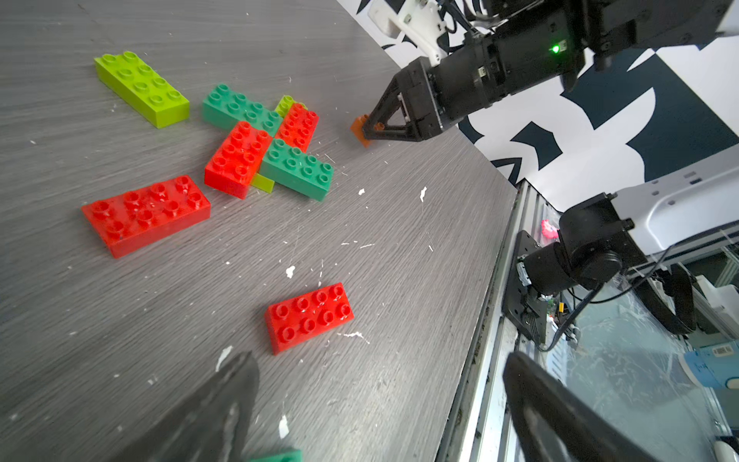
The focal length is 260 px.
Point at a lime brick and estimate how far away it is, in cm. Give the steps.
Pixel: (129, 77)
Opposite edges: (128, 103), (155, 71)
Span in the image = sqrt((155 - 128)**2 + (103 - 71)**2) = 42 px
Real span ~ 3.6 cm
Depth = focal length * real span / span in the image = 260 * 3.6 / 42 = 22.3 cm
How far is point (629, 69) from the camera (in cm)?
48.6
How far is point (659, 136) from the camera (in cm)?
51.1
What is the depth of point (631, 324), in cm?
55.3
